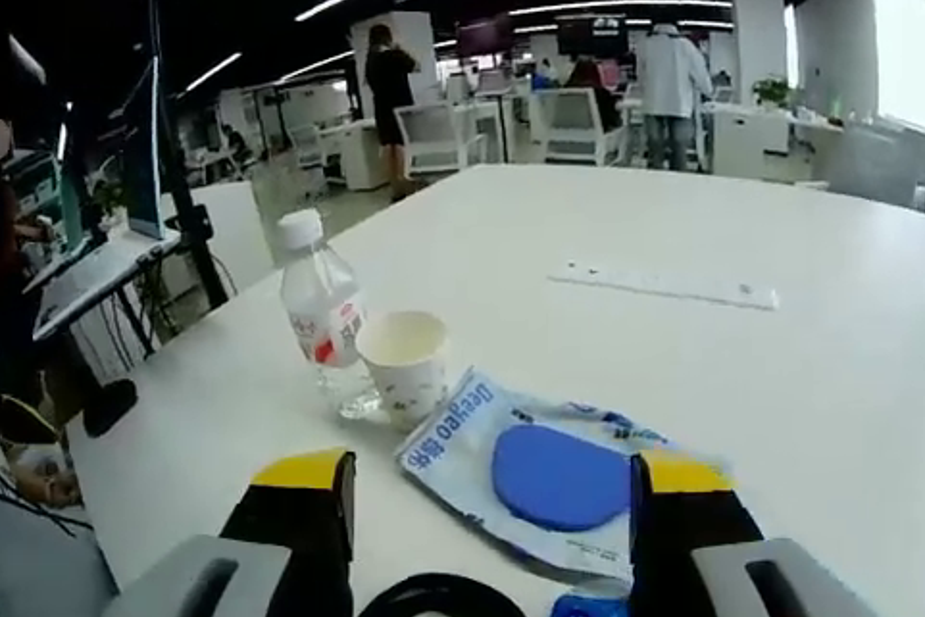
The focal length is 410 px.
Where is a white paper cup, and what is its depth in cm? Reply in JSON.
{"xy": [402, 345], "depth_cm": 29.5}
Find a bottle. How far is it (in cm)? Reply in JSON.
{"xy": [322, 296], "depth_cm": 27.6}
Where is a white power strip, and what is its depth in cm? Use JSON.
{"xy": [587, 273], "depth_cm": 50.8}
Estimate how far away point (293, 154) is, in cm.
477.3
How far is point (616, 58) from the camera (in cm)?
285.4
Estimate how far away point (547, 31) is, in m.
4.992
